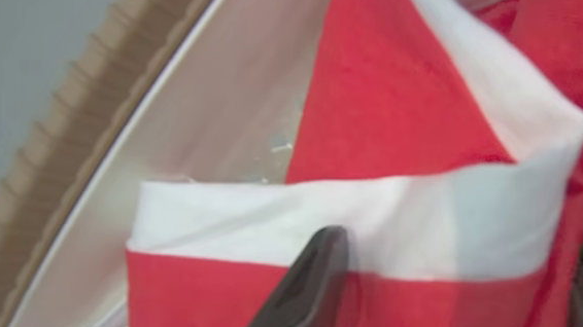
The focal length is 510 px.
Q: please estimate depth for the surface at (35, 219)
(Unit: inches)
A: I'd say 4.7 in.
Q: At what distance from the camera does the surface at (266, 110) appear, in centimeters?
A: 14.1 cm.
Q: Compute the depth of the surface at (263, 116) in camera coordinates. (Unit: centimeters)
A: About 14.1 cm from the camera.
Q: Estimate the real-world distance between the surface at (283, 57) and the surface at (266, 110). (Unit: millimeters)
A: I get 15 mm.
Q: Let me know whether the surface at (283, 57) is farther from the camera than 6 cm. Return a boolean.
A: true
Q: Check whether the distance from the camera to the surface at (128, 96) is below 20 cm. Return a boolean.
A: true
